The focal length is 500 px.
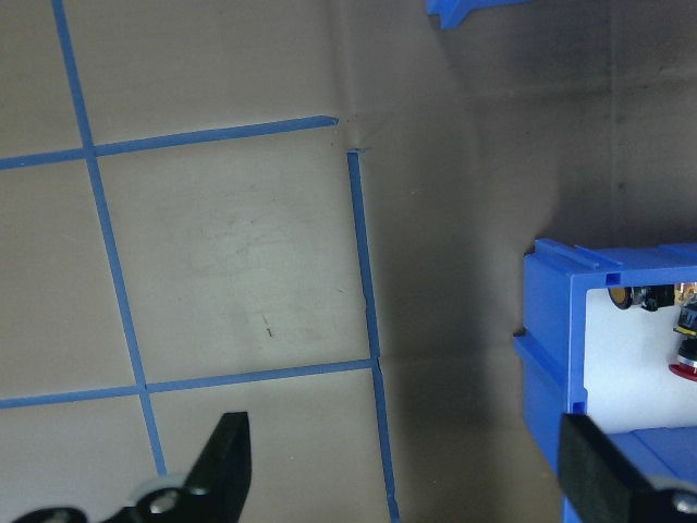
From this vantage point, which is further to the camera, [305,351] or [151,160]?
[305,351]

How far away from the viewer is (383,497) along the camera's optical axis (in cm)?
53.9

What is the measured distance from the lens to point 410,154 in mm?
462

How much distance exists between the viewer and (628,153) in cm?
45.8

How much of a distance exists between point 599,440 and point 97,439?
54.3 centimetres

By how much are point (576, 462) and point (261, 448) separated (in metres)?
0.453

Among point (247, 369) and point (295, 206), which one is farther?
point (247, 369)

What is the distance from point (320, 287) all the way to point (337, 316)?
3.4 cm

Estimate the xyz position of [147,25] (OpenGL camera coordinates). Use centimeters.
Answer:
(-18.0, 20.7, -44.1)

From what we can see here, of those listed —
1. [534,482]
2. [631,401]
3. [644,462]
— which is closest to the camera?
[644,462]

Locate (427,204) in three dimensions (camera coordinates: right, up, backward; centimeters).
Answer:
(7.0, 5.4, -47.1)

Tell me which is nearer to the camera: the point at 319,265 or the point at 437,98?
the point at 437,98

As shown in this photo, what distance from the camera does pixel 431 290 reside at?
0.489 m

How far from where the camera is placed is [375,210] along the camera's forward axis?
47.3 cm

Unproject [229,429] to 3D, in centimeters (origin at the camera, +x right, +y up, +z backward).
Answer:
(-3.2, -4.3, -13.0)

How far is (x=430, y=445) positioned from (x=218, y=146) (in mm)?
366

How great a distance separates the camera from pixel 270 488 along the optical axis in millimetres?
539

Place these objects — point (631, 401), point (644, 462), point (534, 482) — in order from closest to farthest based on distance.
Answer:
point (644, 462) < point (631, 401) < point (534, 482)

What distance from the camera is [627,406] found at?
480 mm

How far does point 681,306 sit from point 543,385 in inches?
5.85

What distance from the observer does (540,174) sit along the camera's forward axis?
1.522 feet

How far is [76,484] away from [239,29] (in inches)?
19.51

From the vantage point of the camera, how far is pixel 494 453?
1.724ft
